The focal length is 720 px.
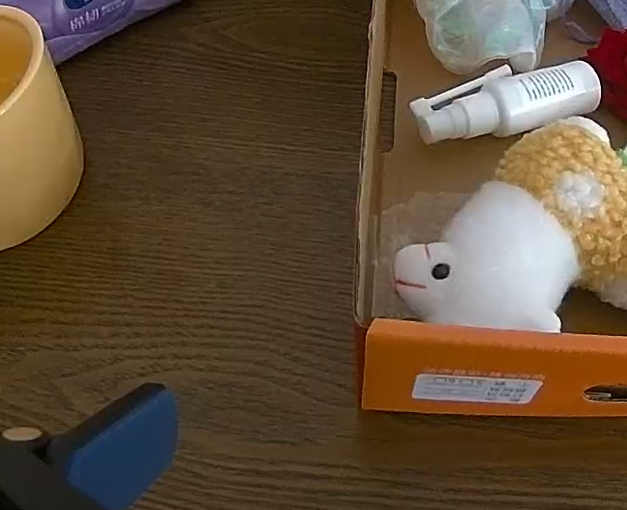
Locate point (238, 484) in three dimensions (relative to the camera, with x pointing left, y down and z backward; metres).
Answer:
(0.030, 0.086, -0.263)

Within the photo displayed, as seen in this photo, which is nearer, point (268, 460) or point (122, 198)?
point (268, 460)

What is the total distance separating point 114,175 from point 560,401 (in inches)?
9.09

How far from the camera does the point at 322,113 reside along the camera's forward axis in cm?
36.2

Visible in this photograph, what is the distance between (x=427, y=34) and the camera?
35.4 cm

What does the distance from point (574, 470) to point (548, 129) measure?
0.446 ft

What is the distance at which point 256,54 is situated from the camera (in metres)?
0.390

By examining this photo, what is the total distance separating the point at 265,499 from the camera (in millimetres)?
259

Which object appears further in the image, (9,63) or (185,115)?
(185,115)

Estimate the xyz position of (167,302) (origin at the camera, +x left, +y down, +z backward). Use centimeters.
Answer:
(6.3, 2.1, -30.7)

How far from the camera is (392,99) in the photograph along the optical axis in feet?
1.188

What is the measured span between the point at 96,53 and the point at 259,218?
0.159 metres

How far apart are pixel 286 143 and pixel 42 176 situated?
0.120 m

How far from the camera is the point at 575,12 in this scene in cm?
39.7

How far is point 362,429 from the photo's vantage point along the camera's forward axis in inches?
10.71

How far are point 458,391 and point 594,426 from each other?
0.069 metres

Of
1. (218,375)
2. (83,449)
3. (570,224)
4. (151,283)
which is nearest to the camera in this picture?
(83,449)

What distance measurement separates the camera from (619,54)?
0.344m

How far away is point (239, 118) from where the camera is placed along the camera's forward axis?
0.363 meters

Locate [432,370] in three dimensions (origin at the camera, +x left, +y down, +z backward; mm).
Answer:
(-38, 37, -227)

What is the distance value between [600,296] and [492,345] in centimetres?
9.5

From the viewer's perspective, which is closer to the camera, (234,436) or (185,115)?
(234,436)

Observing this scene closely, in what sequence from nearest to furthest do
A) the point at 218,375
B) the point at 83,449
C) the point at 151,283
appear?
1. the point at 83,449
2. the point at 218,375
3. the point at 151,283
